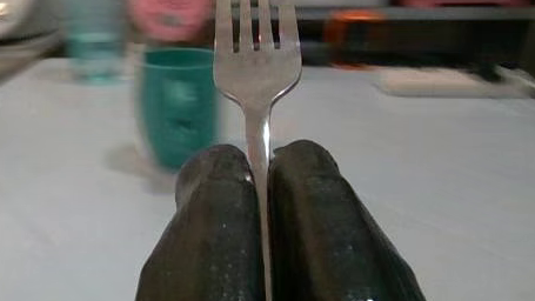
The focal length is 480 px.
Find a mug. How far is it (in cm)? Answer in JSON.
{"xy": [176, 94], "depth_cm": 35.8}
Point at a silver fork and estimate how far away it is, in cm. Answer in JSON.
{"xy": [254, 74], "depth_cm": 12.4}
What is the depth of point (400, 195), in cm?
37.4
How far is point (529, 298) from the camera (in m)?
0.27
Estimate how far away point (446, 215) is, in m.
0.35
